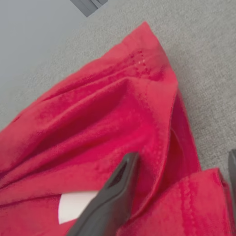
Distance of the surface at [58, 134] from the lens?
about 0.137 meters
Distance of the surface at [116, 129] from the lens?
about 0.122 meters
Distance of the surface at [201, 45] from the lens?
about 0.133 meters
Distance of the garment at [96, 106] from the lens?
about 0.125 meters
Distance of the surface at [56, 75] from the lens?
about 0.254 meters
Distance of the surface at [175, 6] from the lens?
about 0.175 meters
